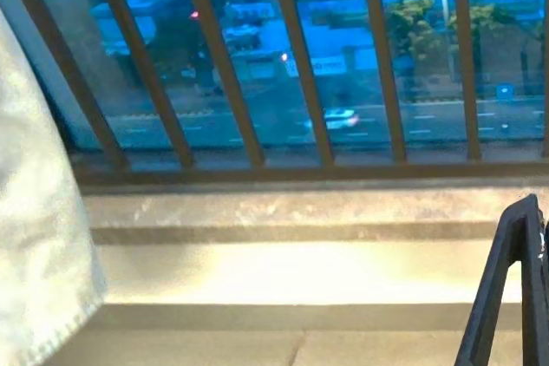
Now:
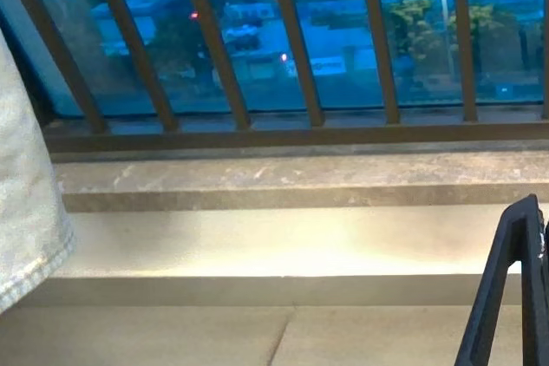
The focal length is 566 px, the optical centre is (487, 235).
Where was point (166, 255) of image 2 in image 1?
[183, 284]
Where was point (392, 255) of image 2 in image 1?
[399, 284]
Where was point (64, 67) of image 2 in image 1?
[87, 108]
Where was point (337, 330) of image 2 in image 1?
[346, 355]
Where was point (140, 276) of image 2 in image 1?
[157, 302]
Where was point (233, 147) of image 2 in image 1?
[247, 183]
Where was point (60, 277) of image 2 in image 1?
hidden
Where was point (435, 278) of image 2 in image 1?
[440, 306]
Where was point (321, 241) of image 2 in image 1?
[331, 271]
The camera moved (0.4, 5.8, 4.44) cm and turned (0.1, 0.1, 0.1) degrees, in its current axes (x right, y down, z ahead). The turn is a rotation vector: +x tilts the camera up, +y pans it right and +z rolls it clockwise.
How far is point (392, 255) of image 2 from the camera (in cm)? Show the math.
In image 1: (399, 284)
Lens distortion: small
With the camera's turn undone = (399, 284) rotated by (-0.1, -0.1, -0.1) degrees = (398, 285)
Shift in y = 285 - 255 = 30 px
Pixels from centre = 285 - 235 = 50 px
Depth = (focal length * move down - pixels from centre * move ahead) / shift = (566 * 5.8 - 50 * 4.44) / 30 = (3282.8 - 222) / 30 = 3060.8 / 30 = 102.0 cm
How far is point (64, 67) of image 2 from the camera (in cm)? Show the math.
In image 1: (87, 108)
Lens distortion: small
With the camera's turn undone = (87, 108) rotated by (-0.1, -0.1, -0.1) degrees = (85, 110)
Shift in y = 110 - 67 = 43 px
Pixels from centre = 110 - 235 = -125 px
Depth = (focal length * move down - pixels from centre * move ahead) / shift = (566 * 5.8 - (-125) * 4.44) / 43 = (3282.8 - (-555)) / 43 = 3837.8 / 43 = 89.3 cm
